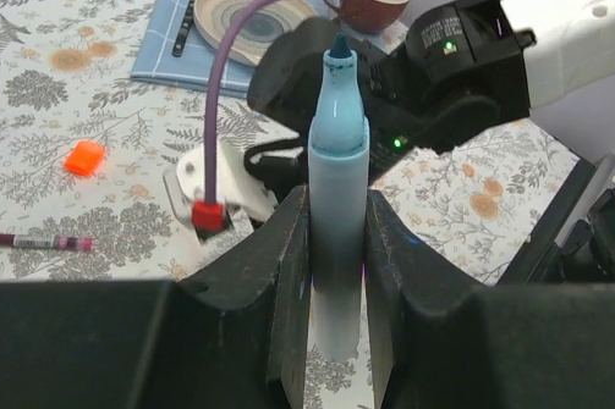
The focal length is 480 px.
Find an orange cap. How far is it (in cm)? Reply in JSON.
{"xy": [87, 155], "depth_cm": 46.3}
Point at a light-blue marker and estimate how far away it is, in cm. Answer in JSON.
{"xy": [340, 137], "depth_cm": 10.6}
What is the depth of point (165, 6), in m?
0.659
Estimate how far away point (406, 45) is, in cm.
31.4
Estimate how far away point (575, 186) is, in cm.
69.4
